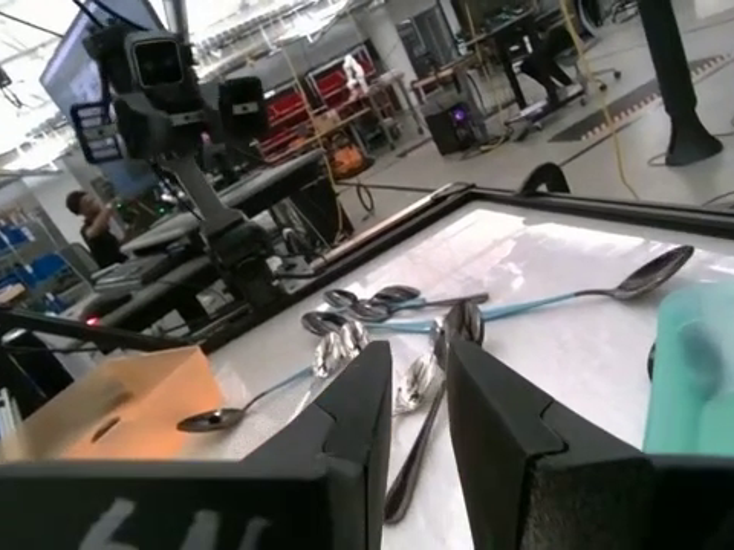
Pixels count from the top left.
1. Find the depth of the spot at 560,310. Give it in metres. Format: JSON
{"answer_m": 0.42}
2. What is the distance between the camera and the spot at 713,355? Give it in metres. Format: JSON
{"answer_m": 0.26}
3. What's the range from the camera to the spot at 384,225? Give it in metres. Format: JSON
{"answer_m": 0.85}
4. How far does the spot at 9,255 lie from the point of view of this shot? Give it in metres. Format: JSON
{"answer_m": 4.63}
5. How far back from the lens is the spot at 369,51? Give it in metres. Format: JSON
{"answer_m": 5.20}
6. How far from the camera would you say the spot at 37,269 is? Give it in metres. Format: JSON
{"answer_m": 4.74}
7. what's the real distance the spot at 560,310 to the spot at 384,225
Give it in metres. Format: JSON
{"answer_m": 0.47}
